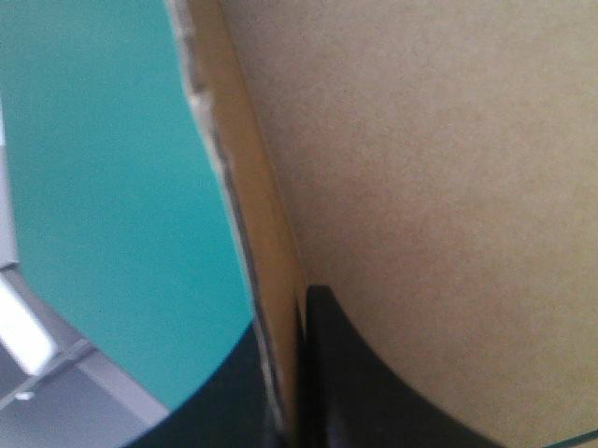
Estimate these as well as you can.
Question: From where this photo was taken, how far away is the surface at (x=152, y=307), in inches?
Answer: Roughly 17.0 inches.

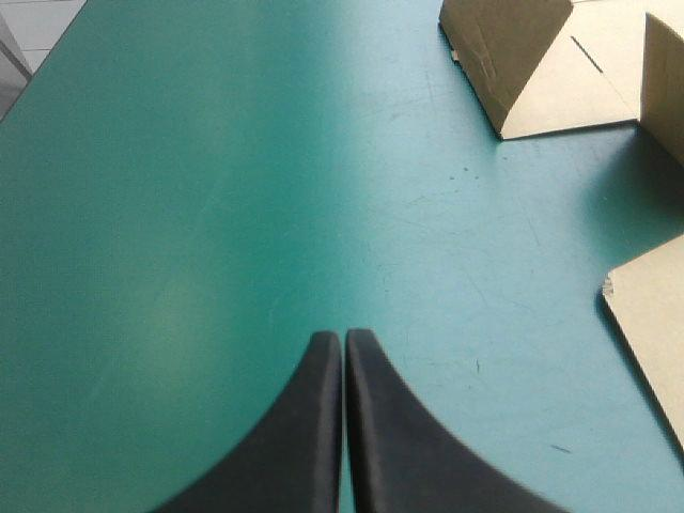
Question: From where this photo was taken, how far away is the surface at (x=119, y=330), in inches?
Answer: Roughly 11.7 inches.

